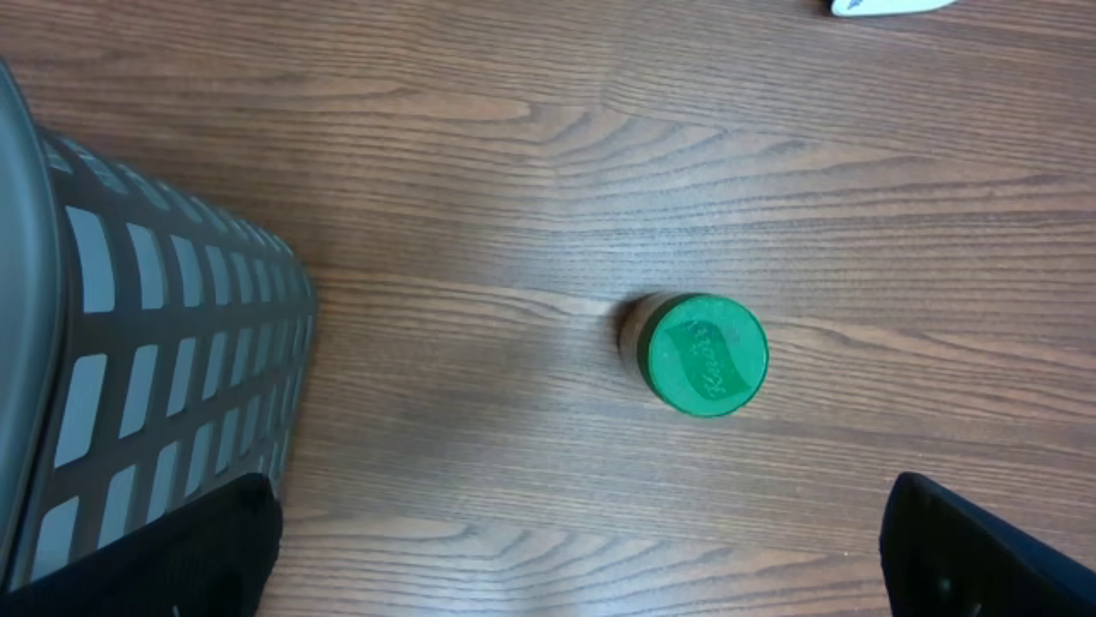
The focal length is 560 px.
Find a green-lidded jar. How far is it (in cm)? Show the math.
Pixel: (694, 343)
Edge pixels: (668, 404), (721, 296)
Apparent size = √((721 - 668)² + (404 - 296)²) = 120 px
True size ≈ 6.3 cm
Depth = focal length · true size / apparent size = 560 · 6.3 / 120 = 29.4 cm
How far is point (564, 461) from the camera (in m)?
0.377
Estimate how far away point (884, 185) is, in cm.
38.0
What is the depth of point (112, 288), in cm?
13.2
